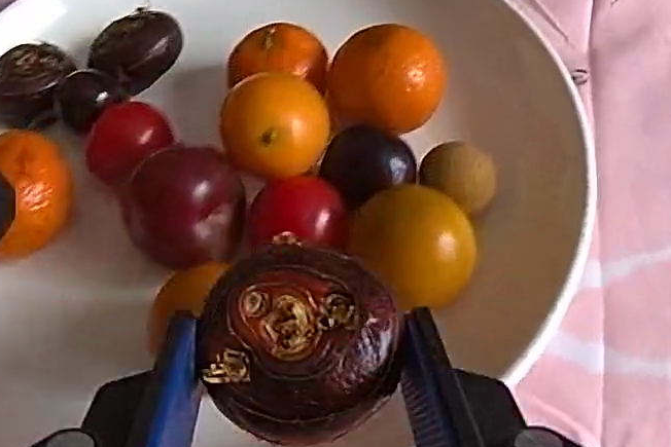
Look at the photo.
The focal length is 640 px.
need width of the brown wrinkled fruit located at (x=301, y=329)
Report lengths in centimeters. about 3.6 centimeters
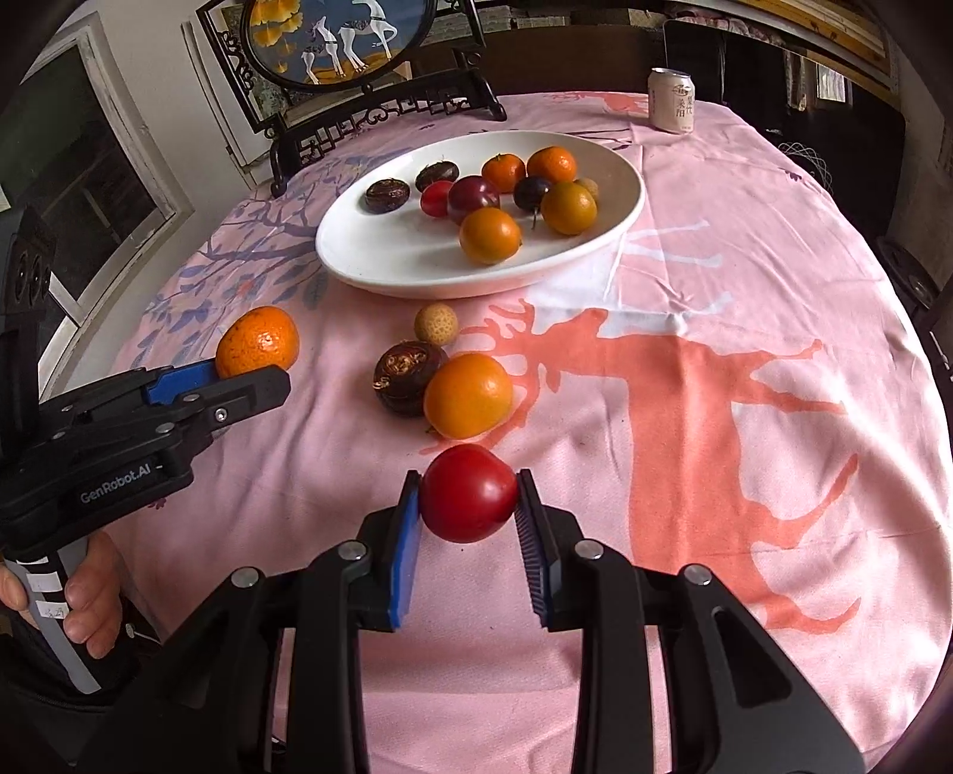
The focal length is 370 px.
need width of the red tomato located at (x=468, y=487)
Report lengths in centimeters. about 2.8 centimeters
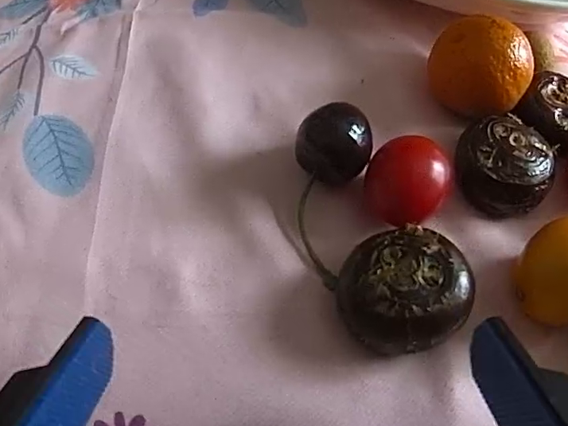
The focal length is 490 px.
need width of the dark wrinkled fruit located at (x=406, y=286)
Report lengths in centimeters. about 4.1 centimeters
